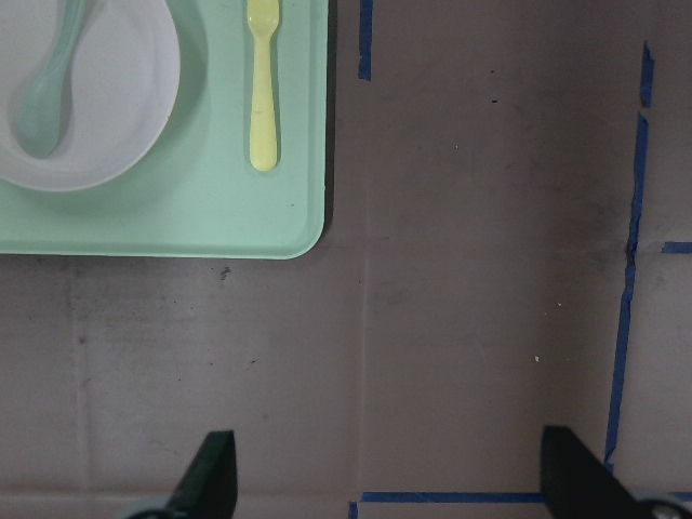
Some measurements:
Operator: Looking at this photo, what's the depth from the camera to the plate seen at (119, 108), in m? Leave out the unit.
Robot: 0.409
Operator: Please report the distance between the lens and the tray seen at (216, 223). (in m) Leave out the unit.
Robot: 0.425
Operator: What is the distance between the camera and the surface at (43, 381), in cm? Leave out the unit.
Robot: 44.0
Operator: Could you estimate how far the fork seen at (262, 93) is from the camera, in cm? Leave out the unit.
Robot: 40.8
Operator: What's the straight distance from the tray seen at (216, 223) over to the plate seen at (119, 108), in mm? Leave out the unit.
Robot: 120
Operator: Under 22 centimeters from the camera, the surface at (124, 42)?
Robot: No.
